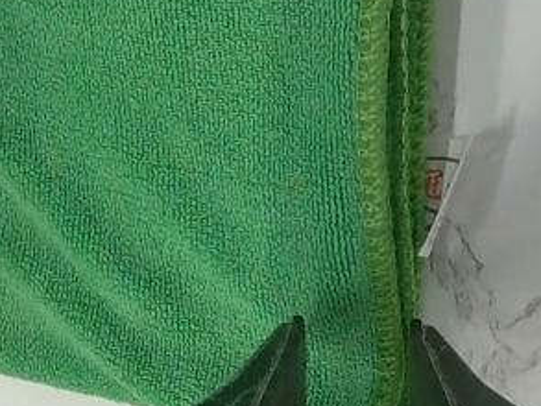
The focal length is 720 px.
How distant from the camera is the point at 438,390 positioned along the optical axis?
10.4 centimetres

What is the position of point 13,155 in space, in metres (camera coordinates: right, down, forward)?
(-0.059, -0.011, 0.178)

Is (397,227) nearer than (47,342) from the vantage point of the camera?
Yes

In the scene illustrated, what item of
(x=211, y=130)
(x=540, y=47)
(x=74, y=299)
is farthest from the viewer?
(x=74, y=299)

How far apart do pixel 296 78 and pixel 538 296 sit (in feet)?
0.220

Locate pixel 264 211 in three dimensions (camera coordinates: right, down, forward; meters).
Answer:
(-0.001, 0.002, 0.152)

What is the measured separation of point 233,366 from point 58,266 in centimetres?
5.0

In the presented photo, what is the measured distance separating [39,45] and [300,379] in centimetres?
9.5

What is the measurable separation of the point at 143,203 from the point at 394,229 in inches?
2.26

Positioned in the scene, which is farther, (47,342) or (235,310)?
(47,342)

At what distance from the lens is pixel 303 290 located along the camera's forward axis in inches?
6.00

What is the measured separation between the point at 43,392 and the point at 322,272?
11.6 cm

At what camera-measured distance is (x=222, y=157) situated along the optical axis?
0.154 meters

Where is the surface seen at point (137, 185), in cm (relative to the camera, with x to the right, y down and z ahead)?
(-2.9, -0.4, 16.6)

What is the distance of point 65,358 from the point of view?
0.616 feet

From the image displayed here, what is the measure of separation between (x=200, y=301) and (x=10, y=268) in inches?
2.10

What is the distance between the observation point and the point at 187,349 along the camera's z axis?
16.9 cm

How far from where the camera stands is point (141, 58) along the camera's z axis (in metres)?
0.158

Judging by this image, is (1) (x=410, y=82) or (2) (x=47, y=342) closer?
(1) (x=410, y=82)

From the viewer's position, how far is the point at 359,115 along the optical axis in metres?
0.136

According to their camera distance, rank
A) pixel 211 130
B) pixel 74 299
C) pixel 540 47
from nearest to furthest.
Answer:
pixel 540 47, pixel 211 130, pixel 74 299

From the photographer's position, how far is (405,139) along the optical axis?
0.457 feet

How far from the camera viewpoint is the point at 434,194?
0.491 ft
